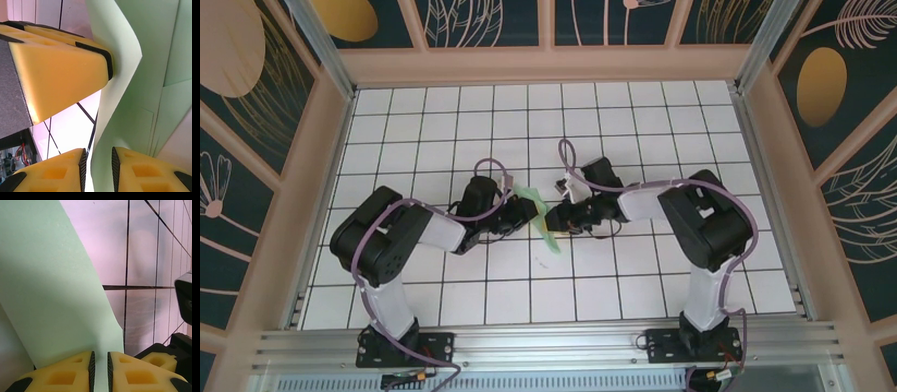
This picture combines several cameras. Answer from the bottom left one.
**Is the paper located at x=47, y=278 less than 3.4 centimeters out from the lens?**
no

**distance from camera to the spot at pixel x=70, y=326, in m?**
Roughly 0.080 meters.

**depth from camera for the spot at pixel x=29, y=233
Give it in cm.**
It's about 6.5 centimeters away.

